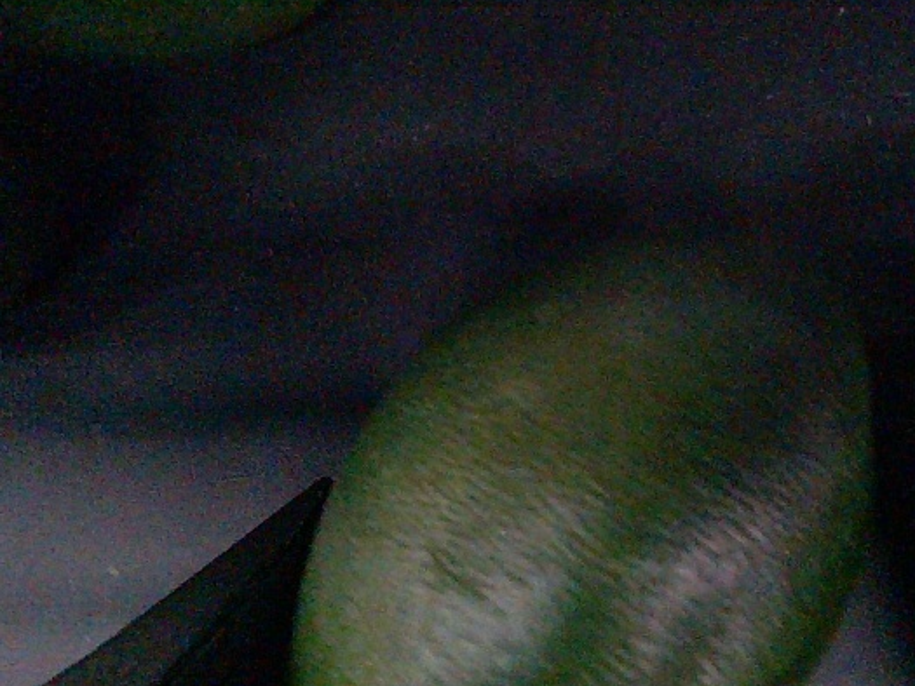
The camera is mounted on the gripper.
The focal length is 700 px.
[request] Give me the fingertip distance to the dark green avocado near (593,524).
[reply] 4 cm
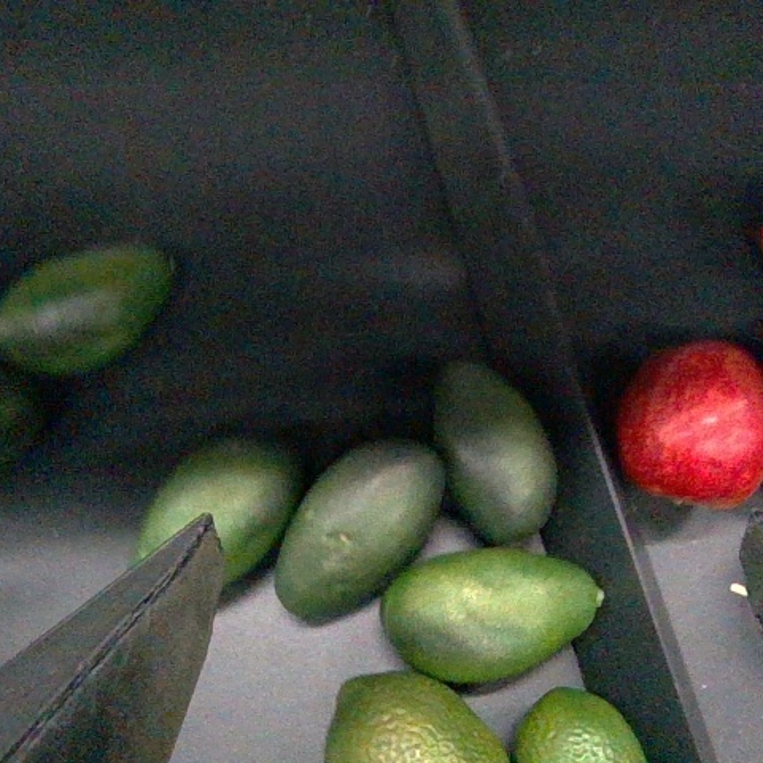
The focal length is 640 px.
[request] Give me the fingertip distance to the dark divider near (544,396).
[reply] 24 cm
